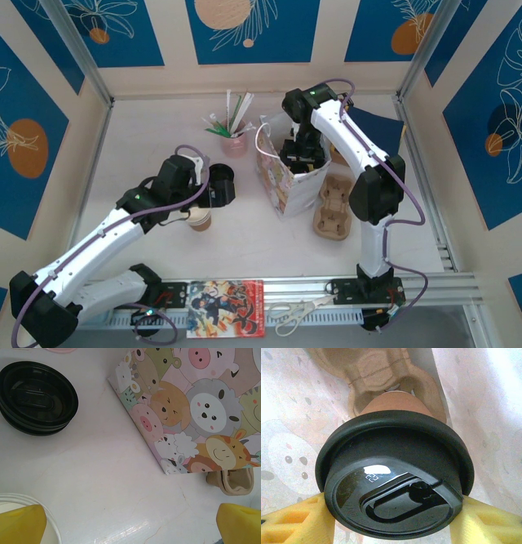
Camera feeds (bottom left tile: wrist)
Q1. You're trying to reach the black round plastic lids near (36, 397). Move left or right?
A1. Left

Q2. You're trying to reach the cartoon-animal paper bag near (193, 419). Move left or right?
A2. Right

Q3. The black round plastic lids near (36, 397) is how far from the camera in cm?
A3. 21.9 cm

Q4. What is the remaining forward travel for the fingers to reach the cartoon-animal paper bag near (193, 419) in cm?
A4. 14.1 cm

